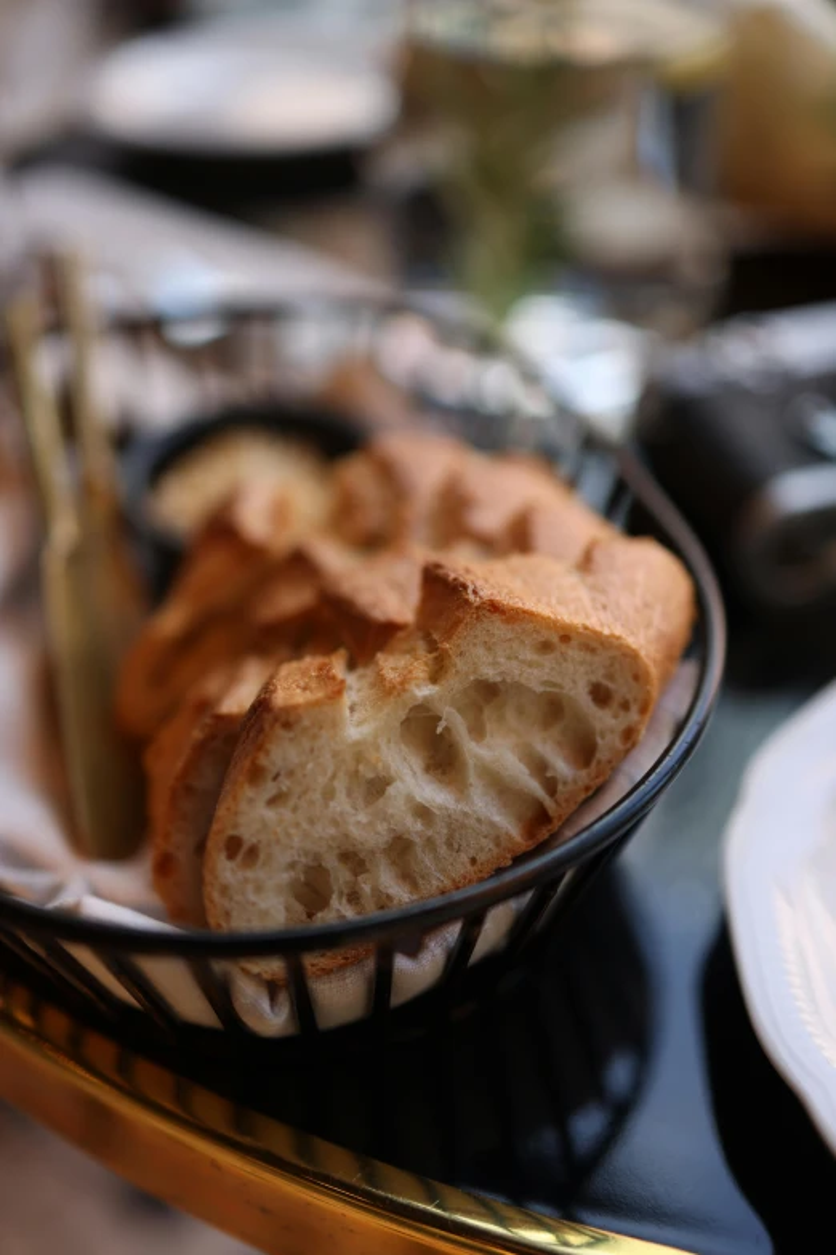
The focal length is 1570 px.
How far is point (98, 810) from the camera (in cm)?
33.9
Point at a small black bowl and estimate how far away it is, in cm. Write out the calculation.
Position in the image: (197, 433)
Edge pixels: (127, 513), (329, 411)
Size in pixels = sqrt((329 - 127)^2 + (513 - 411)^2) = 226 px
Physical size ≈ 6.2 cm
Distance from the camera = focal length * physical size / size in pixels = 1570 * 6.2 / 226 = 43.1 cm
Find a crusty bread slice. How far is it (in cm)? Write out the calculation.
Position in the image: (444, 736)
Edge pixels: (204, 895), (684, 573)
Size in pixels = sqrt((684 - 204)^2 + (895 - 573)^2) = 578 px
Physical size ≈ 10.2 cm
Distance from the camera = focal length * physical size / size in pixels = 1570 * 10.2 / 578 = 27.7 cm
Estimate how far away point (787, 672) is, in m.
0.39
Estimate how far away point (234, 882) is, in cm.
27.5
